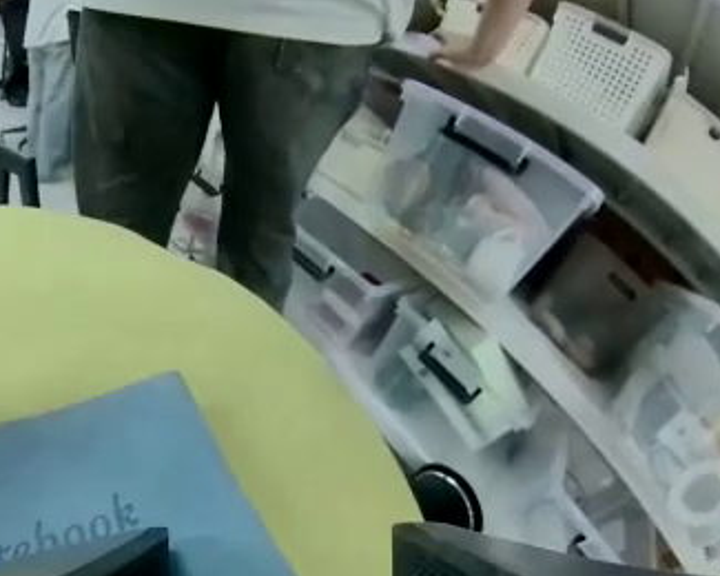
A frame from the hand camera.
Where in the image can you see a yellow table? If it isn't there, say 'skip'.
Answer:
[45, 313]
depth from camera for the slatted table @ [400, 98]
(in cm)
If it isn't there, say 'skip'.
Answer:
skip
